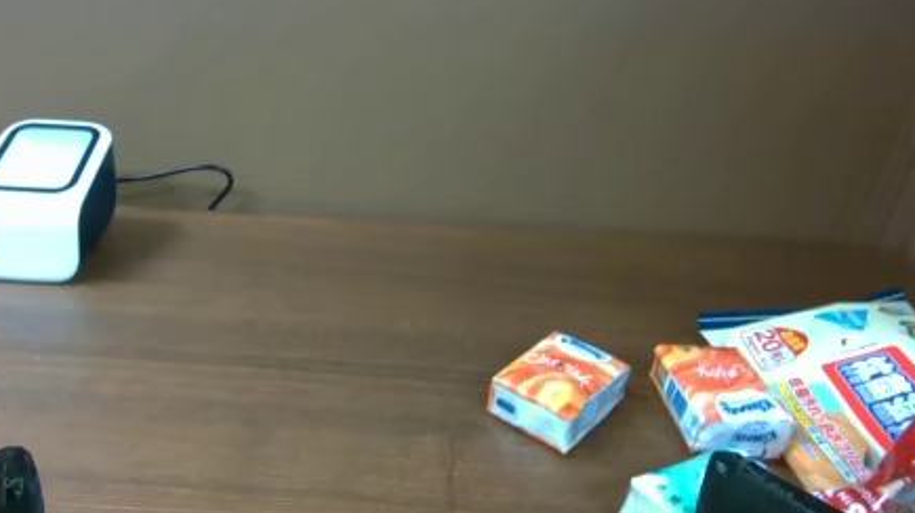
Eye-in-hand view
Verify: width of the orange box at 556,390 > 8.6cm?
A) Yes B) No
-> B)
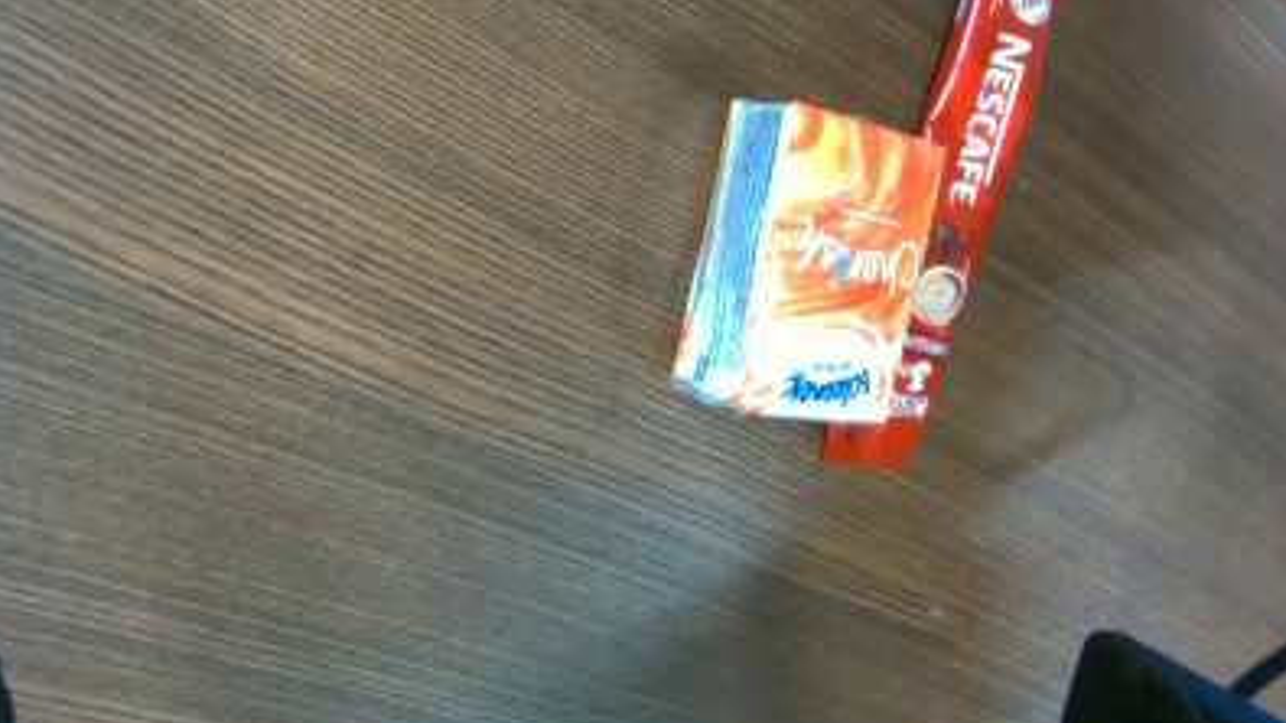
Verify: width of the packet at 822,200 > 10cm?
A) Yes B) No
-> B)
